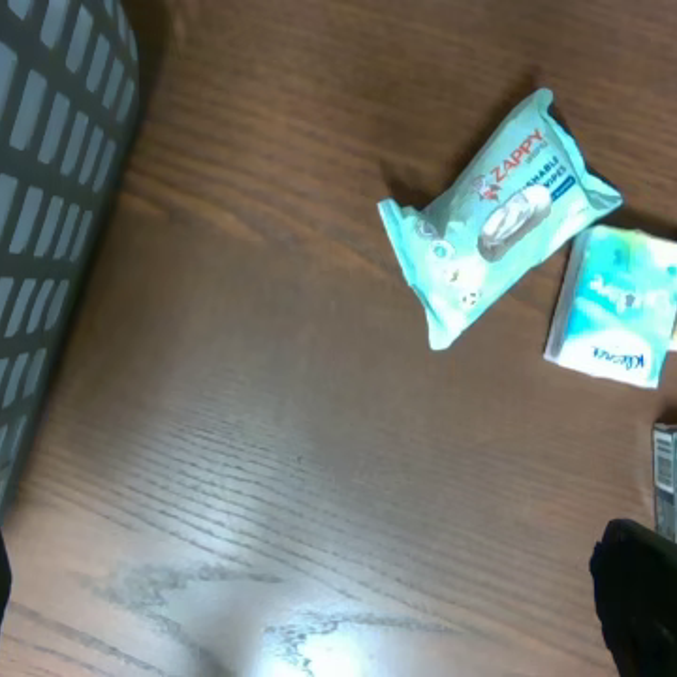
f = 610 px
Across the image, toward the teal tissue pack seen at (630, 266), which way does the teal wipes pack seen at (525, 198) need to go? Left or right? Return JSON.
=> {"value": "right"}
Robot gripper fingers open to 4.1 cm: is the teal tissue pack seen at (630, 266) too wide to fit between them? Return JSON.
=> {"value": true}
